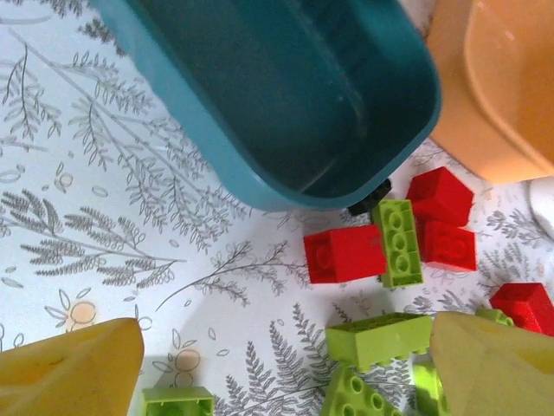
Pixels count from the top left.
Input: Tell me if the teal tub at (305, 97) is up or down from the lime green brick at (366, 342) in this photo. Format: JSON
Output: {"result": "up"}
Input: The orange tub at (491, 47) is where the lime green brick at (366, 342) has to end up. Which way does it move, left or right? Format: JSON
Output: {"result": "right"}
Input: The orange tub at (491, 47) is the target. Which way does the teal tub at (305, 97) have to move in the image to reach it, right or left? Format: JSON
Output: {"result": "right"}
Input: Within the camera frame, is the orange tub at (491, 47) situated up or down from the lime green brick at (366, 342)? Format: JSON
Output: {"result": "up"}
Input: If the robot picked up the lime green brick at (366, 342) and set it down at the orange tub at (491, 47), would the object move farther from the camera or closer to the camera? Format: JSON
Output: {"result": "farther"}
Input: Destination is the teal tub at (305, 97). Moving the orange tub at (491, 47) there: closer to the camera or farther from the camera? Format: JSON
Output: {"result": "closer"}
